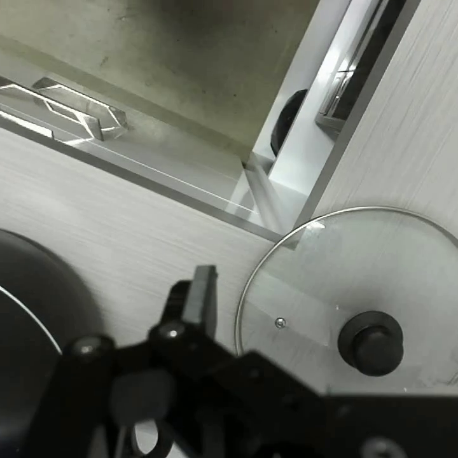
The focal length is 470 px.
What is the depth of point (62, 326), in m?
0.351
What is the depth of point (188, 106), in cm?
134.7
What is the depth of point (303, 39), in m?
1.213
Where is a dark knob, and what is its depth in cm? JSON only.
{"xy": [371, 336], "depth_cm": 41.7}
